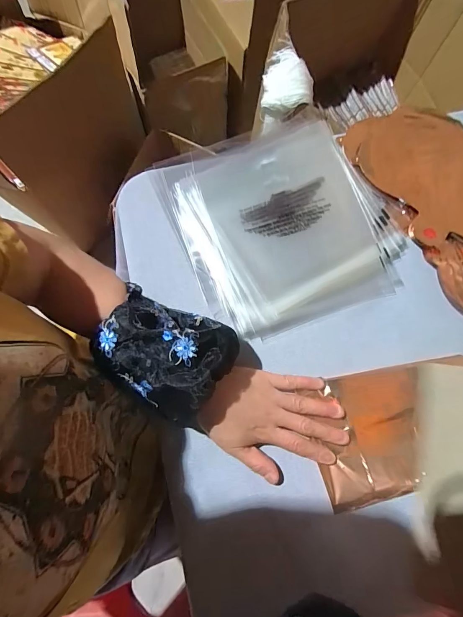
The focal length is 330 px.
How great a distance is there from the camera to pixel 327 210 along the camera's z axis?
1.404ft

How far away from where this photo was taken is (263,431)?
0.351m

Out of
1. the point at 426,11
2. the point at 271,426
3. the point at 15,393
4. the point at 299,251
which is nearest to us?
the point at 15,393

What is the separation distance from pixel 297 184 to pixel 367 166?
0.109m

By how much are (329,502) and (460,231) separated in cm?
37.4

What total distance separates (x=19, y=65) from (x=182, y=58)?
0.558m

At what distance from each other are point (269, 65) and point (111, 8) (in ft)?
1.263

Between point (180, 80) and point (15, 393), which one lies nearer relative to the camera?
point (15, 393)

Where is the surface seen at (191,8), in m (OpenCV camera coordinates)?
(-0.126, -0.955, 1.043)

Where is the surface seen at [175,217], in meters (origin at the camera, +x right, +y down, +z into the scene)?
(-0.074, -0.121, 0.434)

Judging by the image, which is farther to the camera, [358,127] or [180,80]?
[180,80]

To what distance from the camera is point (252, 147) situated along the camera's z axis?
1.447 ft

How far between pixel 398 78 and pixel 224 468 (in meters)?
1.214

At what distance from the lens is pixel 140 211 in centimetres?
44.1

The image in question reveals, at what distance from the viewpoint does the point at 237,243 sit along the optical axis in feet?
1.356

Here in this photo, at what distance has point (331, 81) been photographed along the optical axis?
1.034 meters

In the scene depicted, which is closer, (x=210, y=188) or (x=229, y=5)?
(x=210, y=188)

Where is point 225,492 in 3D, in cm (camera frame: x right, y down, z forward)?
(-0.7, 20.0, 35.5)

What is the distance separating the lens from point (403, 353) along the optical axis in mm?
402

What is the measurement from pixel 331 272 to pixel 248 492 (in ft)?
0.903

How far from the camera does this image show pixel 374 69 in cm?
99.3

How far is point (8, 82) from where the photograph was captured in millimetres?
841

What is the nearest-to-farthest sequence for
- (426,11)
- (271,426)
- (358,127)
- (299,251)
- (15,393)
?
1. (15,393)
2. (271,426)
3. (299,251)
4. (358,127)
5. (426,11)
